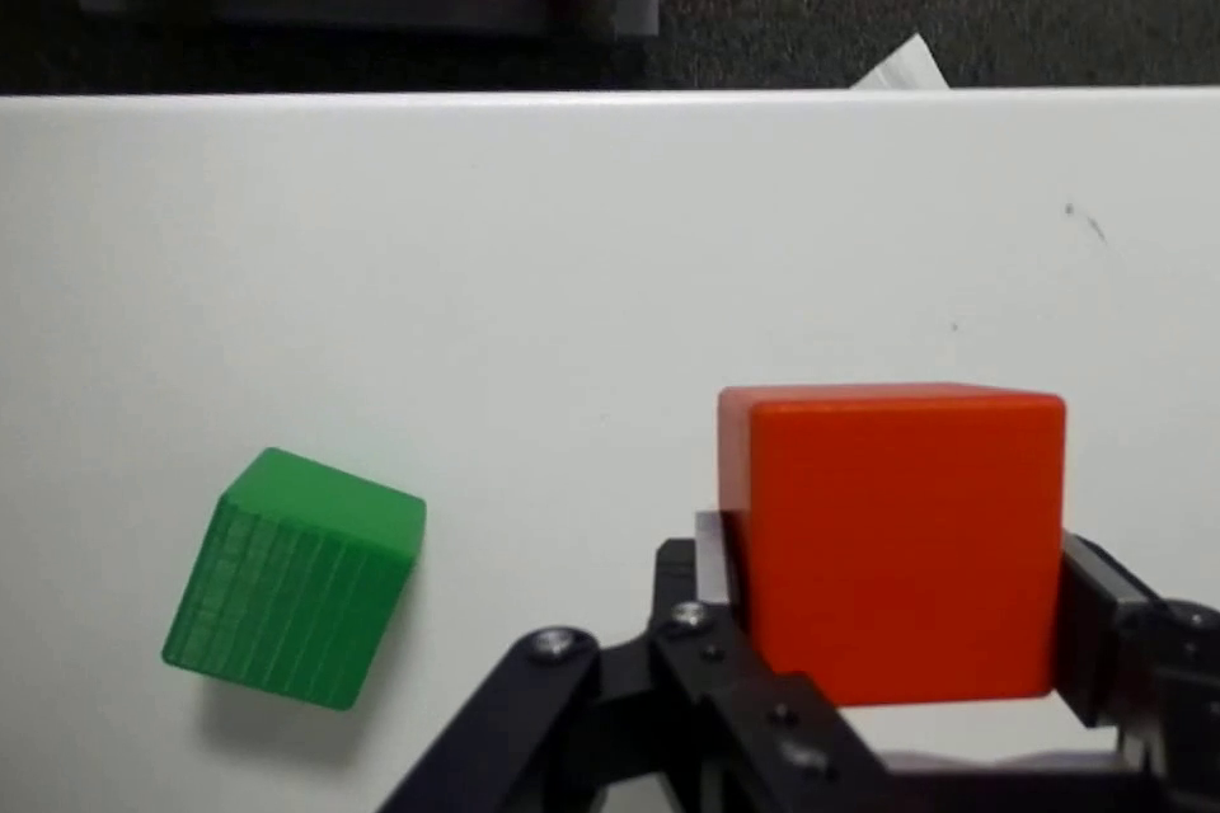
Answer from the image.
[INFO] the green cube at x=291, y=584 measured width: 49 millimeters
[INFO] more remote of the green cube at x=291, y=584 and the orange cube at x=908, y=546: the green cube
